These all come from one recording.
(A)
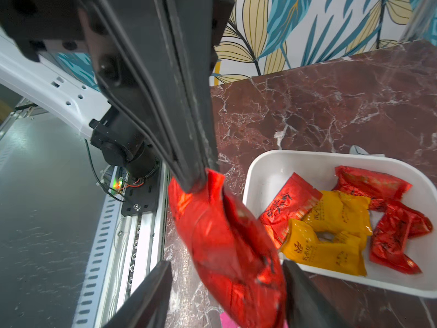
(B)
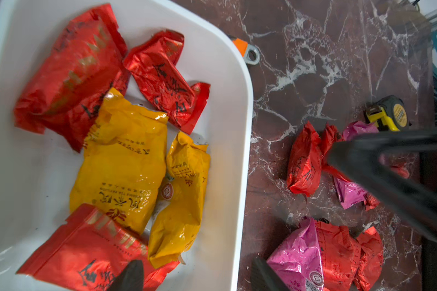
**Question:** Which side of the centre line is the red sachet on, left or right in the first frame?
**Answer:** Right.

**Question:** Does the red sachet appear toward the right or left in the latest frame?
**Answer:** Left.

